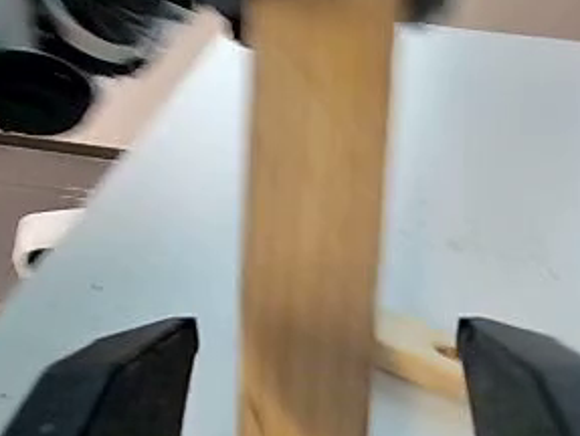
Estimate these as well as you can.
- Can you tell me which is farther away, the spot at pixel (43, 378) or the spot at pixel (162, 273)? Tell me briefly.
- The spot at pixel (162, 273), it's more distant.
- Depth of the spot at pixel (152, 344) from the viewer, in centimetres? Tell me briefly.
- It's 8.6 centimetres away.
- Quick one: depth of the spot at pixel (431, 225), in centimetres? Tell me briefly.
- I'd say 47.9 centimetres.
- How far from the camera would you say the spot at pixel (435, 323) is, in centimetres? Tell me briefly.
- It's 38.6 centimetres away.
- Can you tell how far the spot at pixel (134, 178) is from the camera, in centimetres? Tell me briefly.
- Somewhere near 52.3 centimetres.
- Give the depth of the spot at pixel (108, 313) relative to the camera. In centimetres, please. Tell me briefly.
- Estimated at 39.5 centimetres.
